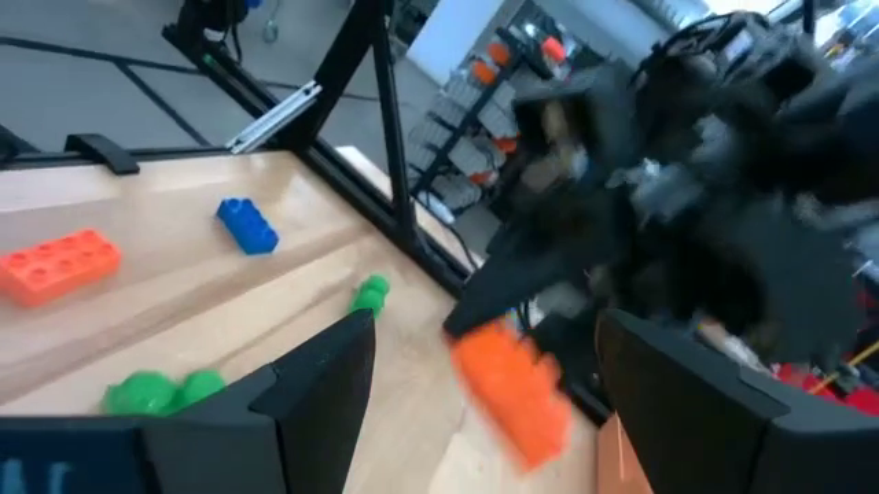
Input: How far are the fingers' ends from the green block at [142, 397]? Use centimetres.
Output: The green block at [142, 397] is 23.6 centimetres away.
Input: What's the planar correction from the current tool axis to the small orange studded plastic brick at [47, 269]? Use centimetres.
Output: Go 26.8 centimetres to the left and 5.7 centimetres down.
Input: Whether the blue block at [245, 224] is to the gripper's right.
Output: no
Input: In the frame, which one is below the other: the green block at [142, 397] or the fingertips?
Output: In the frame, the green block at [142, 397] is below the fingertips.
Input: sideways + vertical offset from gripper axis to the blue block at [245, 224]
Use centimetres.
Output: The alignment correction needed for the blue block at [245, 224] in the gripper frame is 20.9 centimetres to the left and 7.6 centimetres down.
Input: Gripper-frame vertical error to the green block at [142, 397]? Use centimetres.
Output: In the gripper's own frame, the vertical correction needed to align with the green block at [142, 397] is 10.9 centimetres down.
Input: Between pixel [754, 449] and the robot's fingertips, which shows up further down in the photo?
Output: In the photo, pixel [754, 449] appears further down.
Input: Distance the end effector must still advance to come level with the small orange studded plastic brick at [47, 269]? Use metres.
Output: About 0.167 metres, forward only.
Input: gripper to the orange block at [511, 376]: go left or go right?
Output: Right for the orange block at [511, 376].
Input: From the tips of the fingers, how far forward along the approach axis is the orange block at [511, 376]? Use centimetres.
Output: The orange block at [511, 376] is 3.5 centimetres ahead.
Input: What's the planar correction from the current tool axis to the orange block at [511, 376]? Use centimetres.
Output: To center the orange block at [511, 376] on the tool axis, the gripper moves 1.4 centimetres to the right and 4.1 centimetres down.
